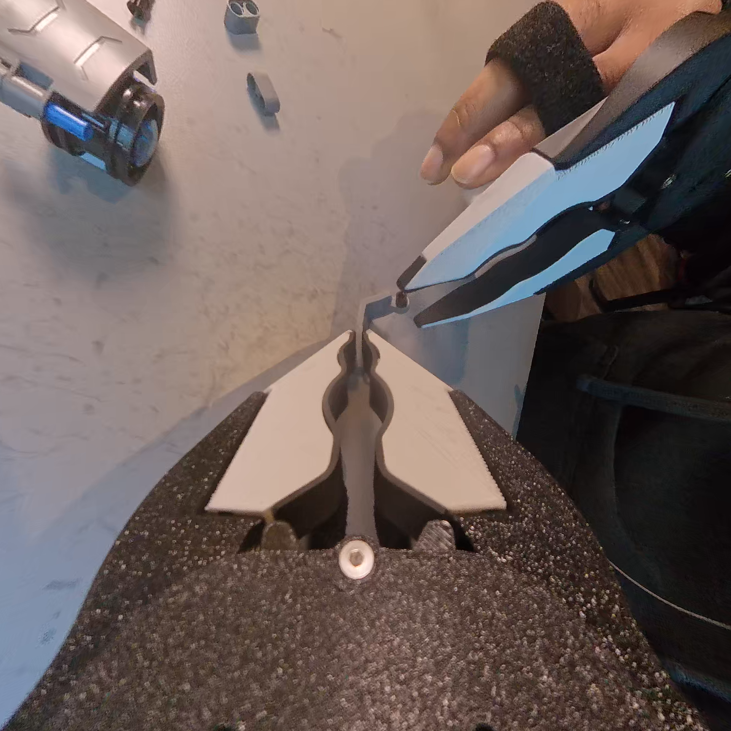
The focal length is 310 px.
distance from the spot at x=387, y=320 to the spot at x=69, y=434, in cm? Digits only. 14.2
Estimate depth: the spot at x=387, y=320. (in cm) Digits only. 17.7
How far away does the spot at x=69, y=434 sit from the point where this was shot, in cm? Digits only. 9.8
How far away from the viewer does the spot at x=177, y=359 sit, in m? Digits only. 0.117
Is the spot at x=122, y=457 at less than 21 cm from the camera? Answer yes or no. yes
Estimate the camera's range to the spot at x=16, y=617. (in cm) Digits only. 8.9
